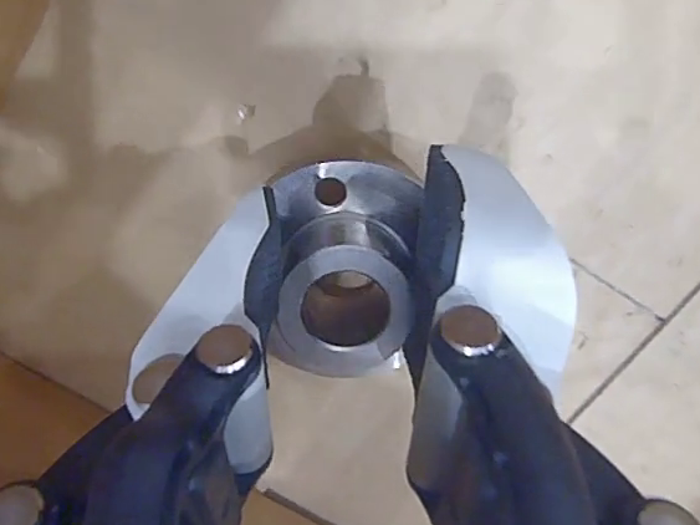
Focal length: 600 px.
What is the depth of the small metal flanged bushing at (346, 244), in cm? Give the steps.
Real span ≈ 4.8 cm
Edges: (346, 162), (346, 376)
Span in pixels = 376 - 162 = 214 px
Distance from the camera = focal length · real span / span in pixels = 600 · 4.8 / 214 = 13.5 cm
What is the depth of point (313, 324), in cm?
13.2
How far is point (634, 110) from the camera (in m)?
0.14
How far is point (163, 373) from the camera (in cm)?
8.6
